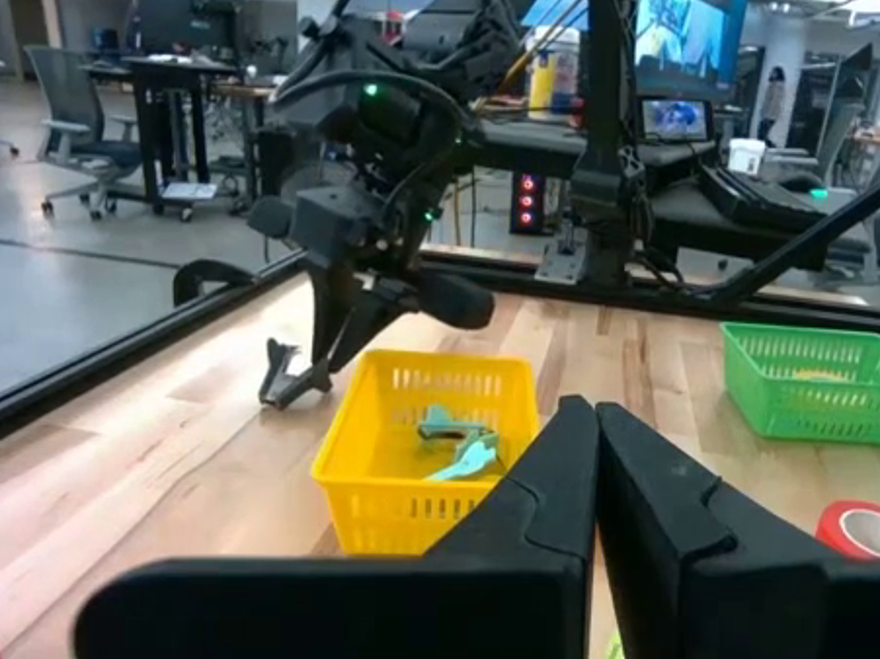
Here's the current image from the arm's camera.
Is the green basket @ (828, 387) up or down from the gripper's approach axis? In the tool frame, pointing straight at the green basket @ (828, 387) requires the gripper to move down.
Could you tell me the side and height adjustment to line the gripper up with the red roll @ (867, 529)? The in-plane displacement between the gripper axis and the red roll @ (867, 529) amounts to 7.3in to the right and 7.5in down.
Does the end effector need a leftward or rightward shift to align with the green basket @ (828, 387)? Horizontally, the green basket is offset from the gripper to the right.
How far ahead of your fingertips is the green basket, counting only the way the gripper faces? The approach depth from the fingertips to the green basket is about 13.4in.
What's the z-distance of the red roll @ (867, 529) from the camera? Along the camera's viewing axis, the red roll @ (867, 529) is 14.6in out.
